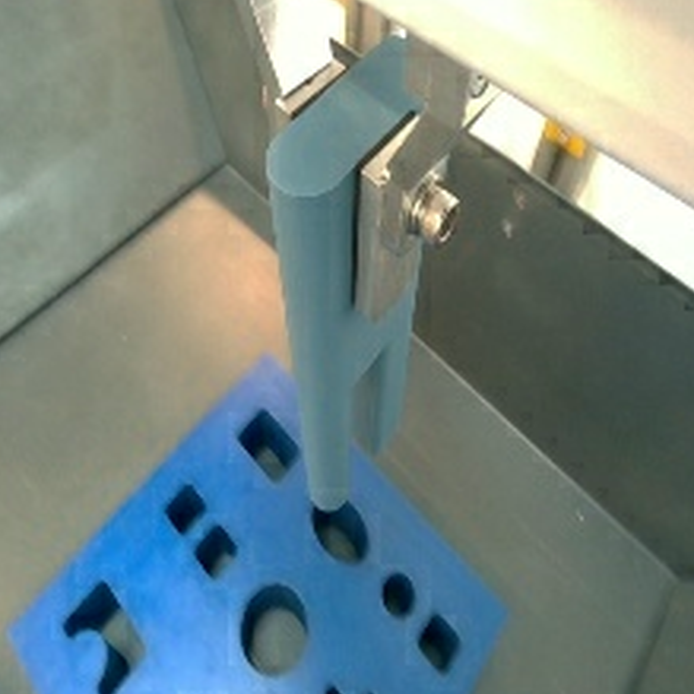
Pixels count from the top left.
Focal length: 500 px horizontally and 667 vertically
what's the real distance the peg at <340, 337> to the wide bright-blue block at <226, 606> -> My estimate is 22.4 cm.
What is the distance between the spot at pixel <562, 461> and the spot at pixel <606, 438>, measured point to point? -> The distance is about 4.4 cm.
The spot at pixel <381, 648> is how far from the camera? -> Estimated at 31.7 cm.
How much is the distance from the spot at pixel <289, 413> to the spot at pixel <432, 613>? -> roughly 15.1 cm
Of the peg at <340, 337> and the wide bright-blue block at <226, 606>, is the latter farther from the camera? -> Yes.
